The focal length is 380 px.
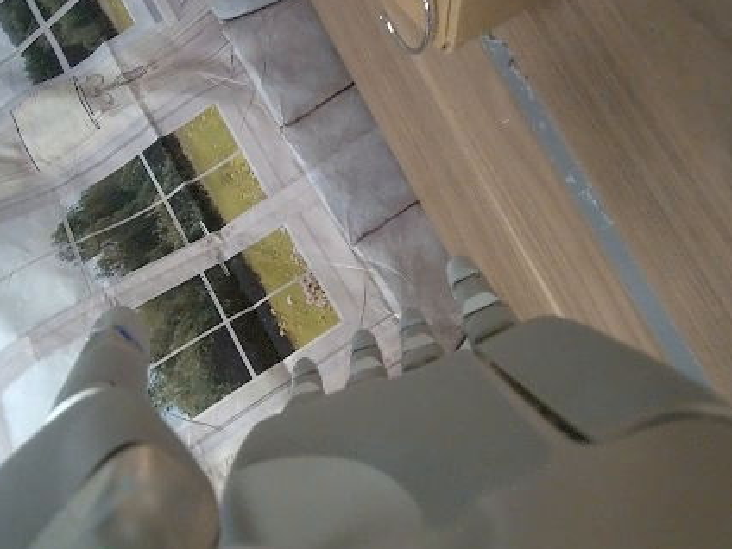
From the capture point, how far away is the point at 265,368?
1.500 ft

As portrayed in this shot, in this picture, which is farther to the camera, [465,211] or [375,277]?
[375,277]

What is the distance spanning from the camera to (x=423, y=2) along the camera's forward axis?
7.87 inches

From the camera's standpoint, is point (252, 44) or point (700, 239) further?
point (252, 44)

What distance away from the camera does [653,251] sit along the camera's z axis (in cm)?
25.2

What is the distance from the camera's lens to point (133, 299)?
0.448 m

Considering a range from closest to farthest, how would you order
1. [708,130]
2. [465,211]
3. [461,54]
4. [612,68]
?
[708,130] < [612,68] < [461,54] < [465,211]

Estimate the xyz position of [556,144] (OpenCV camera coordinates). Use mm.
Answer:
(122, -78, 277)

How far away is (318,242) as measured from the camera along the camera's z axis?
517 millimetres

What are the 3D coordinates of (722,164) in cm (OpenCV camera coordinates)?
(15.4, -4.4, 19.8)

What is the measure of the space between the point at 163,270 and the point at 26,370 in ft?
0.639

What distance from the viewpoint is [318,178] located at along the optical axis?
1.748 feet

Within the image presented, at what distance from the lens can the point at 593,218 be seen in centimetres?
28.1

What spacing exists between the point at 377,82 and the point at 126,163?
362mm

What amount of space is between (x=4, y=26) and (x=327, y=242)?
0.628m

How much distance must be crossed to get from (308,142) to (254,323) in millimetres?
246

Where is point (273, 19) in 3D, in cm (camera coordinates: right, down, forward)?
(-14.2, -35.0, 57.1)

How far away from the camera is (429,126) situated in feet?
1.396

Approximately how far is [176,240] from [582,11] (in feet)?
1.512

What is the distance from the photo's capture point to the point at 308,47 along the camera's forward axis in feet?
1.863

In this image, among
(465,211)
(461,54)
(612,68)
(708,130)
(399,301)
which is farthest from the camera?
(399,301)

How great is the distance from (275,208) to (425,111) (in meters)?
0.225

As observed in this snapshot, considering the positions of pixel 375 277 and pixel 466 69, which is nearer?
pixel 466 69
